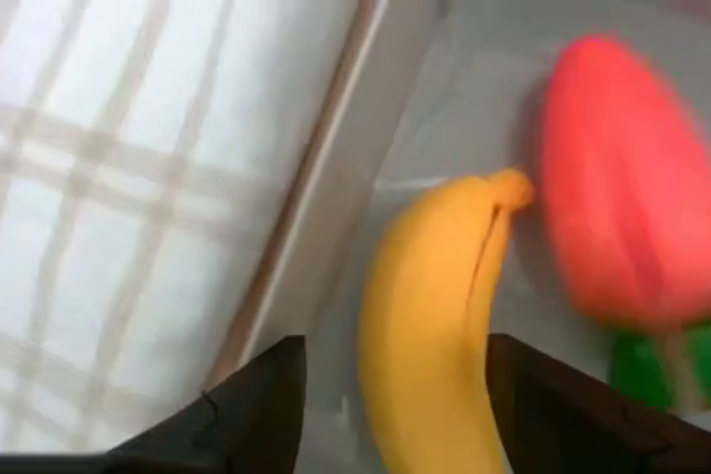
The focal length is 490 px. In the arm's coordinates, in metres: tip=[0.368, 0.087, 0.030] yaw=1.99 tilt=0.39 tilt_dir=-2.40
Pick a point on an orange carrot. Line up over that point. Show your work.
Orange carrot: at (638, 178)
Where the gripper would land: (394, 352)
Gap right in the image ≈ 0.049 m
Gap up in the image ≈ 0.037 m
Image right, in the arm's axes = (cos(yaw), sin(yaw)) = (cos(1.99), sin(1.99)) = (-0.407, 0.913)
Image up, in the arm's axes = (-sin(yaw), cos(yaw)) = (-0.913, -0.407)
Move = gap right × image right + gap up × image up = 0.049 × (-0.407, 0.913) + 0.037 × (-0.913, -0.407) = (-0.054, 0.030) m
Goal = tip + move = (0.368, 0.087) + (-0.054, 0.030) = (0.314, 0.117) m
Length of the move = √((-0.054)² + 0.030²) = 0.062 m
Lined up before the move (within 0.02 m)? 0.062 ≥ 0.02, so no
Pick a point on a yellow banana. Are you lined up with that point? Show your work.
Yellow banana: at (428, 352)
Where the gripper would land: (394, 352)
Gap right in the image ≈ 0.007 m
Gap up in the image ≈ 0.001 m
Image right, in the arm's axes = (cos(yaw), sin(yaw)) = (cos(1.99), sin(1.99)) = (-0.407, 0.913)
Image up, in the arm's axes = (-sin(yaw), cos(yaw)) = (-0.913, -0.407)
Move = gap right × image right + gap up × image up = 0.007 × (-0.407, 0.913) + 0.001 × (-0.913, -0.407) = (-0.004, 0.006) m
Goal = tip + move = (0.368, 0.087) + (-0.004, 0.006) = (0.364, 0.093) m
Length of the move = √((-0.004)² + 0.006²) = 0.007 m
Lined up (within 0.02 m)? 0.007 < 0.02, so yes
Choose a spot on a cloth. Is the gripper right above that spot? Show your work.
Cloth: at (63, 195)
Where the gripper would land: (394, 352)
Gap right in the image ≈ -0.087 m
Gap up in the image ≈ 0.038 m
Image right, in the arm's axes = (cos(yaw), sin(yaw)) = (cos(1.99), sin(1.99)) = (-0.407, 0.913)
Image up, in the arm's axes = (-sin(yaw), cos(yaw)) = (-0.913, -0.407)
Move = gap right × image right + gap up × image up = -0.087 × (-0.407, 0.913) + 0.038 × (-0.913, -0.407) = (0.001, -0.095) m
Goal = tip + move = (0.368, 0.087) + (0.001, -0.095) = (0.369, -0.008) m
Length of the move = √(0.001² + (-0.095)²) = 0.095 m
Lined up (within 0.02 m)? 0.095 ≥ 0.02, so no
